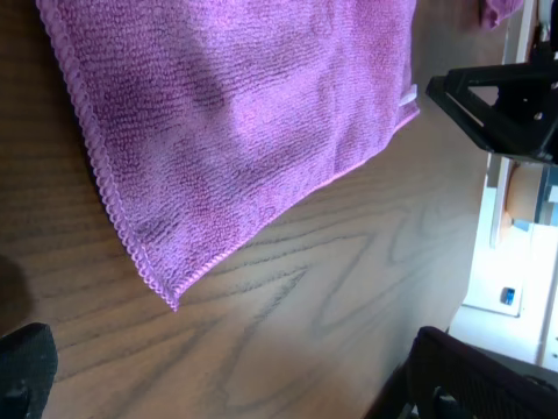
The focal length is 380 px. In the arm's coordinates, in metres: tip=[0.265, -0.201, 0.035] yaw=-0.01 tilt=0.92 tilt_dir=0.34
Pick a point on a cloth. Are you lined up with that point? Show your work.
Cloth: at (240, 94)
Where the gripper would land, going straight down: (114, 295)
Gap right in the image ≈ 0.055 m
Gap up in the image ≈ 0.069 m
Image right, in the arm's axes = (cos(yaw), sin(yaw)) = (cos(-0.01), sin(-0.01)) = (1.000, -0.010)
Image up, in the arm's axes = (-sin(yaw), cos(yaw)) = (0.010, 1.000)
Move = gap right * image right + gap up * image up = 0.055 * (1.000, -0.010) + 0.069 * (0.010, 1.000) = (0.056, 0.068) m
Target = tip + move = (0.265, -0.201) + (0.056, 0.068) = (0.321, -0.133) m
Distance to move = sqrt(0.056^2 + 0.068^2) = 0.088 m
Lined up (within 0.02 m)? 0.088 >= 0.02, so no
